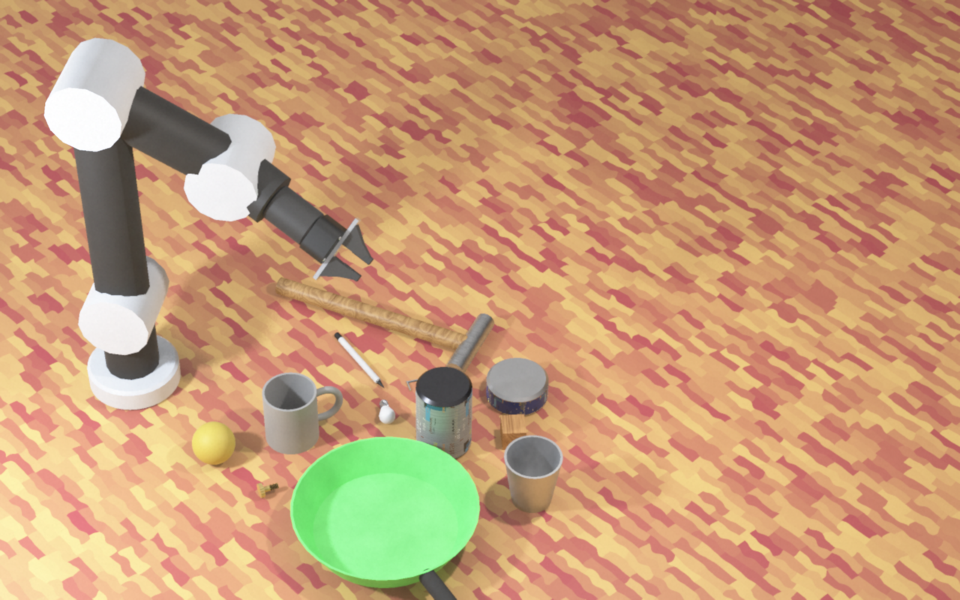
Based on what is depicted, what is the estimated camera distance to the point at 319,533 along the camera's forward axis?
258.4 centimetres

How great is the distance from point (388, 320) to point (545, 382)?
25.6 cm

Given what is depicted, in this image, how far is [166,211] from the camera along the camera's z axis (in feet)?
9.995

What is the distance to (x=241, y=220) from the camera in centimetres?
303.3

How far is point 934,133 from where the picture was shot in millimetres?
3212

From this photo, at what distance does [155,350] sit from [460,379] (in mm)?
426

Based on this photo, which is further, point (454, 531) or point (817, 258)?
point (817, 258)

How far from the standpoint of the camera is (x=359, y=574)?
2536 millimetres

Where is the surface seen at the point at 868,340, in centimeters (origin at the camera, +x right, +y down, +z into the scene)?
(55.1, 5.8, 286.3)

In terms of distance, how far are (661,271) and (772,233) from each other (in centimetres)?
19.4

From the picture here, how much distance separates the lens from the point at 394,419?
272.5cm

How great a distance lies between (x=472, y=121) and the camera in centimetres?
321.6

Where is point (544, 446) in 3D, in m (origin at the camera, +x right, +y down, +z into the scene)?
(0.083, 0.190, 2.615)

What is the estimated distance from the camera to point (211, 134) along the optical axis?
2531 mm

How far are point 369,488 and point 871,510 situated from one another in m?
0.655

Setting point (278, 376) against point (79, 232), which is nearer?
point (278, 376)

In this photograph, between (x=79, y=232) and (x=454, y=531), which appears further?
(x=79, y=232)
